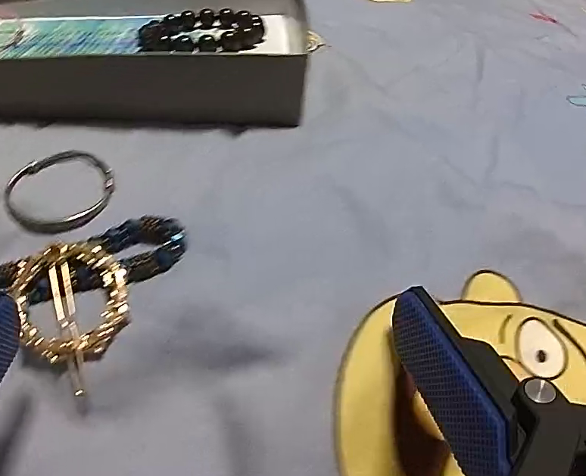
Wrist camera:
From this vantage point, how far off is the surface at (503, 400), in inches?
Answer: 3.0 inches
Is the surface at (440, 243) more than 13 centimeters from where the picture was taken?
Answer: yes
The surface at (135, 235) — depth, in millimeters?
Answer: 154 millimeters
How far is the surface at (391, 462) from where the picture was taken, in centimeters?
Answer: 11.1 centimeters
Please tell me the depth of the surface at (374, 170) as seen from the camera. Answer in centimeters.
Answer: 18.7 centimeters
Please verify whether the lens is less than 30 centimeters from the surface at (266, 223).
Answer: yes
